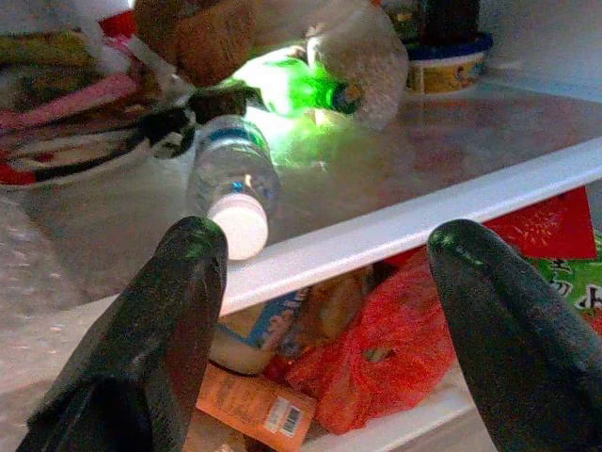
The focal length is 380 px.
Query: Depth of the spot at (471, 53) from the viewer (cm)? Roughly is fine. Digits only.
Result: 43
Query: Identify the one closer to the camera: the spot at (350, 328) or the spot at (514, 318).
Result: spot at (514, 318)
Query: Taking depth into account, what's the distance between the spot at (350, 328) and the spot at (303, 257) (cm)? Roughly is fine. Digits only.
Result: 15
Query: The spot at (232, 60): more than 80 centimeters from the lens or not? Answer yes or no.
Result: no
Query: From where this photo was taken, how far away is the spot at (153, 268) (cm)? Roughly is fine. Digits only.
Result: 7
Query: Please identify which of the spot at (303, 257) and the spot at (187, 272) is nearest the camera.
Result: spot at (187, 272)
